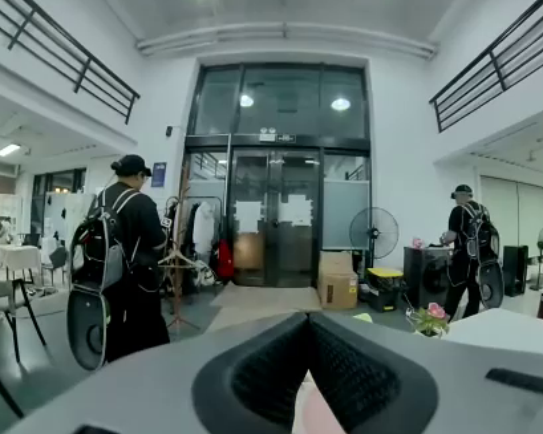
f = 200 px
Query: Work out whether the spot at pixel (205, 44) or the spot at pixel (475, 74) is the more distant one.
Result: the spot at pixel (205, 44)
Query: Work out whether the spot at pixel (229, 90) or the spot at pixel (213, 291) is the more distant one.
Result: the spot at pixel (229, 90)
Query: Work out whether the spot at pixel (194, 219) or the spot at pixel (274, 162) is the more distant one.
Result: the spot at pixel (274, 162)
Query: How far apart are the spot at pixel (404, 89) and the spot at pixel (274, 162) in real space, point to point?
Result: 3.19 m
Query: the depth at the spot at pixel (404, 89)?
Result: 3.23 m
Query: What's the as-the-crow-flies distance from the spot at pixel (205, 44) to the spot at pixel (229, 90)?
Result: 1.20 m
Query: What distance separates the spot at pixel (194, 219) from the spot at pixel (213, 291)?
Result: 1.26 m
